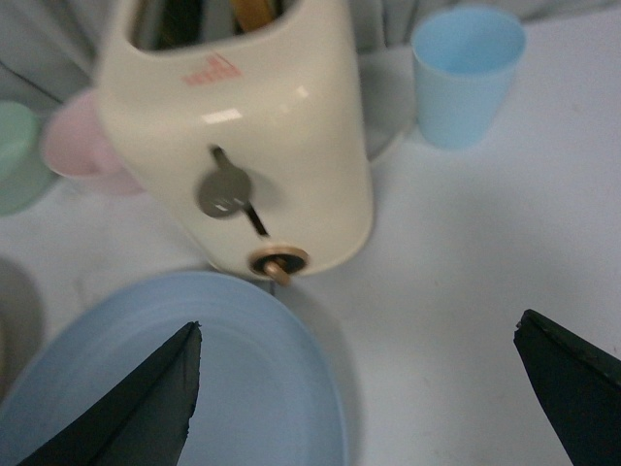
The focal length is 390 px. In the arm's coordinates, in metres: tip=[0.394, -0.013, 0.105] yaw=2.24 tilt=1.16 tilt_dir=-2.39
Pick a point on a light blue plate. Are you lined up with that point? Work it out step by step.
Light blue plate: pixel (268, 408)
Going straight down, the gripper lands at: (372, 438)
Offset right in the image: about -0.069 m
Offset up in the image: about 0.019 m
Image right, in the arm's axes = (cos(yaw), sin(yaw)) = (cos(2.24), sin(2.24)) = (-0.620, 0.784)
Image up, in the arm's axes = (-sin(yaw), cos(yaw)) = (-0.784, -0.620)
Move = offset right * image right + offset up * image up = -0.069 * (-0.620, 0.784) + 0.019 * (-0.784, -0.620) = (0.028, -0.066) m
New position = tip + move = (0.394, -0.013) + (0.028, -0.066) = (0.422, -0.079) m
Length of the move = sqrt(0.028^2 + (-0.066)^2) = 0.072 m
Lined up (within 0.02 m)? 0.072 >= 0.02, so no
